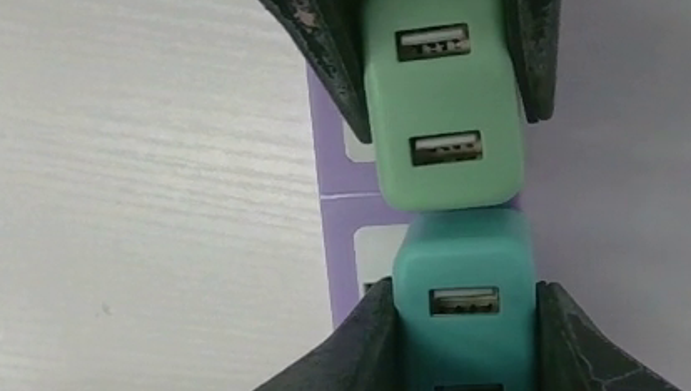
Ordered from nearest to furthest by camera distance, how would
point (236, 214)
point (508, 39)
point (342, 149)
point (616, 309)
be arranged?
1. point (508, 39)
2. point (342, 149)
3. point (616, 309)
4. point (236, 214)

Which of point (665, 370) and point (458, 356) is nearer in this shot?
point (458, 356)

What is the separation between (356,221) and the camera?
0.177 metres

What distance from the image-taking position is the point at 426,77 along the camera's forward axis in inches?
4.75

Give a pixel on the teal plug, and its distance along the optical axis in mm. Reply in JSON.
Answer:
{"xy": [466, 370], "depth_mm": 127}

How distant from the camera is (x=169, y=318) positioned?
0.750 ft

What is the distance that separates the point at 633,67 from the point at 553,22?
8.5cm

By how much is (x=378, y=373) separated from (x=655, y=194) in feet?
0.412

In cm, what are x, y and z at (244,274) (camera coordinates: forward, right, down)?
(22.1, -2.9, 2.3)

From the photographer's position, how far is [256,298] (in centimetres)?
22.1

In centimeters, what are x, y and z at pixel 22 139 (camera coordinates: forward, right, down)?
(22.8, -9.1, -1.6)

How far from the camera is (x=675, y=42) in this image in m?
0.180

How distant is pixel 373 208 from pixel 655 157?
0.261 feet

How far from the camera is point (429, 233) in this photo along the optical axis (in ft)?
0.436

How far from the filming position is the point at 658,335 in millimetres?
195

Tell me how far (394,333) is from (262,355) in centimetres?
11.0

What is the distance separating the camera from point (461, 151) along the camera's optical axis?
0.402ft
